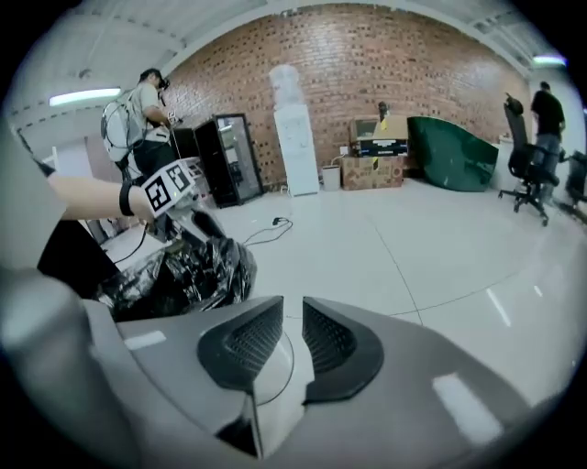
**Question:** I want to know how far the spot at (x=263, y=123) is from the camera. [centimetres] Round it. Digits only.
**Answer:** 143

**Question:** Check if the spot at (x=365, y=150) is closer to camera than the spot at (x=263, y=108).
**Answer:** Yes.

**Question:** I'd like to know the distance between the spot at (x=263, y=123) and the spot at (x=278, y=244). [centimetres] Round it. Digits only.
**Answer:** 157

**Question:** What's the camera depth reading for the spot at (x=324, y=247) (centimetres)? Round it. Digits only.
**Answer:** 64

